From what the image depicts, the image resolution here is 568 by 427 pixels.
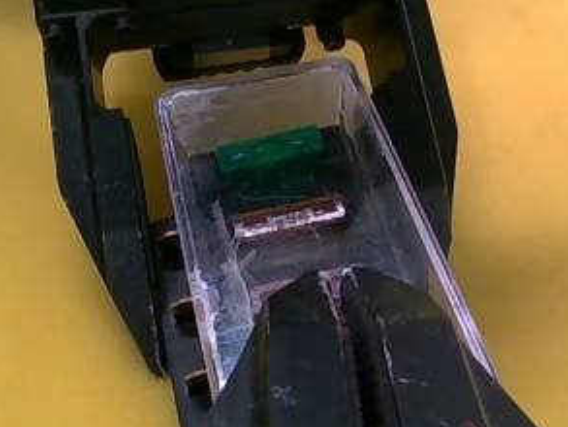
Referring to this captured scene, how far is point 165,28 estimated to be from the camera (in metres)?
0.159

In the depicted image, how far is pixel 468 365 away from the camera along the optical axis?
0.073 m

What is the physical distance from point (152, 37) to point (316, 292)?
92 millimetres

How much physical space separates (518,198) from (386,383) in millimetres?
120

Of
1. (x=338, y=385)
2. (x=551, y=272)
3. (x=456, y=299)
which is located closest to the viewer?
(x=338, y=385)

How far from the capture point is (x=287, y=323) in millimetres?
80

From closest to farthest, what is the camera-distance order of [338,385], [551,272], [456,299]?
[338,385] < [456,299] < [551,272]

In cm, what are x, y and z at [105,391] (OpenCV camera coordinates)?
(-3.4, 3.4, 14.3)

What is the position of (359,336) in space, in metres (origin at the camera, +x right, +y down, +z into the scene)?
(0.008, 0.013, 0.079)

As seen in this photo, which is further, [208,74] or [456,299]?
[208,74]

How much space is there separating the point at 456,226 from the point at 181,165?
0.217 feet

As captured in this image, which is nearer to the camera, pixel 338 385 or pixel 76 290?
pixel 338 385

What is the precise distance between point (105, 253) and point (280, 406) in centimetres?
8.0

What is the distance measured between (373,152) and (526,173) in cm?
5.4

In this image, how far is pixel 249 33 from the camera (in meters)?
0.173

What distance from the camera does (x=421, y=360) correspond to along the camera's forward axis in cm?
7.2

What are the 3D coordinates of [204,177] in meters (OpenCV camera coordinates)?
(-0.016, -0.007, 0.147)

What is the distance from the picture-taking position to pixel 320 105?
158 millimetres

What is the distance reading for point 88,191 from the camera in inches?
5.61

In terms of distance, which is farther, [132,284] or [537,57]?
[537,57]

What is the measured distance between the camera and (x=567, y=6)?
0.726 feet

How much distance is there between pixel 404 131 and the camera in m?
0.157

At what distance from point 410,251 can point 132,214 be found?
5.1 cm
